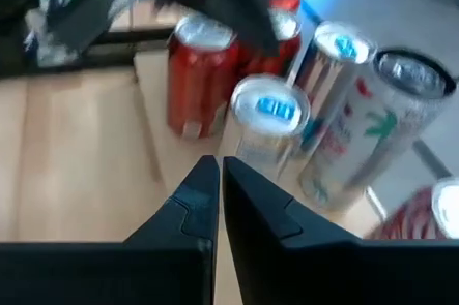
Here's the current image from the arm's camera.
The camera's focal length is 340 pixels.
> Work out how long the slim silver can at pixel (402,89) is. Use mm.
About 153 millimeters
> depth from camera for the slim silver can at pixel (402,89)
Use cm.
About 21.4 centimeters
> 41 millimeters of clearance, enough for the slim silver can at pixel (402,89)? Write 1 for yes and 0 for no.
0
